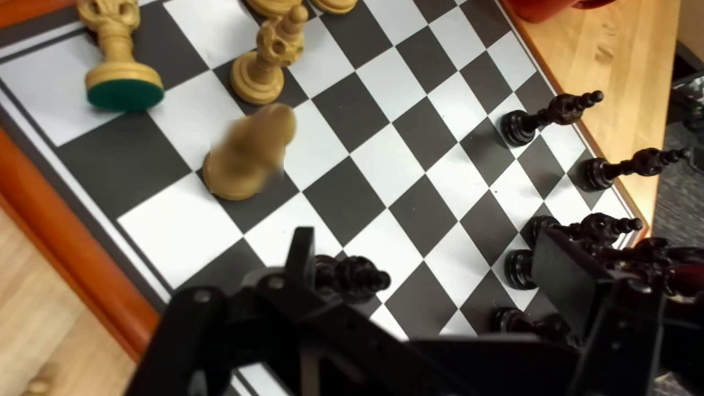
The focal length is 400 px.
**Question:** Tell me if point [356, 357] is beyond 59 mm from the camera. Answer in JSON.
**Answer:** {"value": true}

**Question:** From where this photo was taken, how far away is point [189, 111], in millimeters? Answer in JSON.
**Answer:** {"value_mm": 198}

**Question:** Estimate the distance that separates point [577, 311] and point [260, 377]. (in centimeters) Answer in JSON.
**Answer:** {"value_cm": 14.0}

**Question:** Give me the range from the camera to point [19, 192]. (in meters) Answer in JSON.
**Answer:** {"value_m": 0.166}

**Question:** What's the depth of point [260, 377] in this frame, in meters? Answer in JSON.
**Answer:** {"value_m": 0.192}

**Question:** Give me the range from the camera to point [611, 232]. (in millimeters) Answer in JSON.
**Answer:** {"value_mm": 250}

